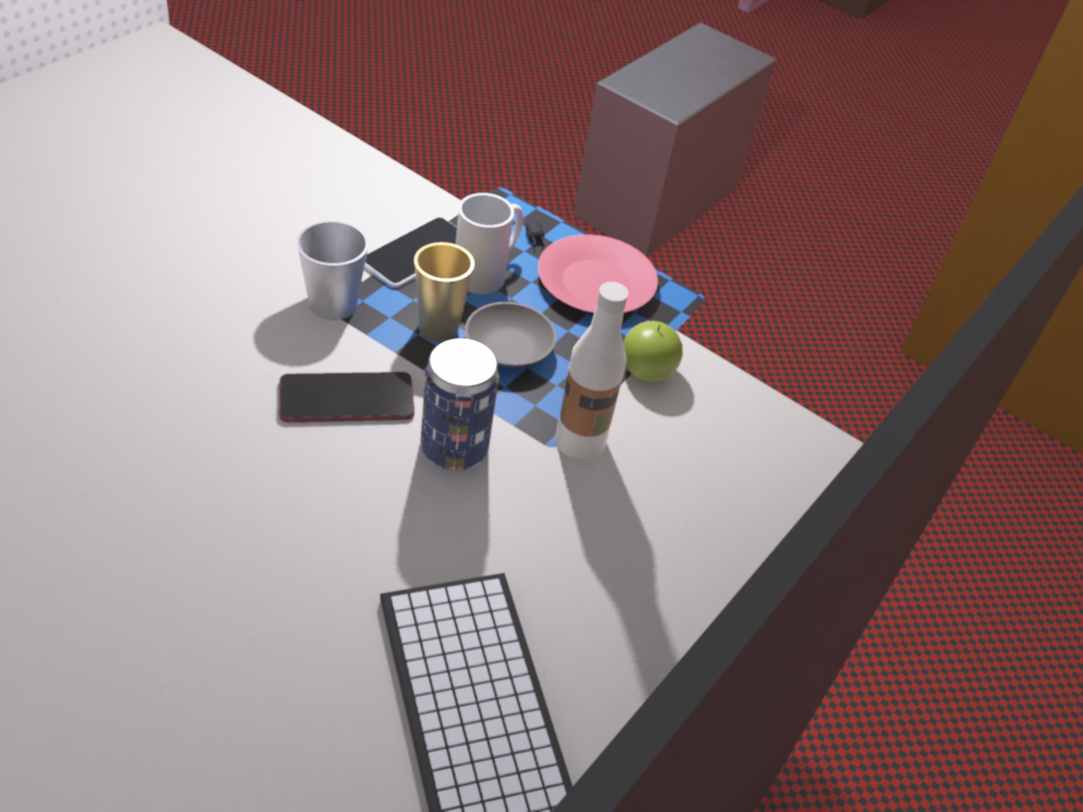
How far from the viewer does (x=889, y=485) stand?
734 mm

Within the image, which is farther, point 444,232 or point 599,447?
point 444,232

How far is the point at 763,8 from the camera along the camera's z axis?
12.733ft

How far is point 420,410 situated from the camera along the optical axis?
1350 mm

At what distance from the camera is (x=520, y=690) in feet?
3.586

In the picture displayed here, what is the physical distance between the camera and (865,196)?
3.178 metres

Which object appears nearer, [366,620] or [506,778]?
[506,778]

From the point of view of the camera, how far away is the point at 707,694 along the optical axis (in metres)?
0.552

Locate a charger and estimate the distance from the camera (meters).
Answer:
(535, 232), 1.580 meters

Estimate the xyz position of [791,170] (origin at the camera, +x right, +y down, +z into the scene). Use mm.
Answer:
(701, -658, 3218)

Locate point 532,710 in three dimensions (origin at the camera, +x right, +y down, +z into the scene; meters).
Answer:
(-0.009, 0.287, 1.084)

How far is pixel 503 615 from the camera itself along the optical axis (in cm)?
114.8

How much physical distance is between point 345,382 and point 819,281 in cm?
181.4

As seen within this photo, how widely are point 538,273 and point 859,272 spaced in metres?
1.618

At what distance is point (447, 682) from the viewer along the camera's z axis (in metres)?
1.089

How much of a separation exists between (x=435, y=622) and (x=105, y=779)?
1.071 feet

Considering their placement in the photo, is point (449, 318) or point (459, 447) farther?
point (449, 318)

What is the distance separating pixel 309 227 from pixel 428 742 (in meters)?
0.657
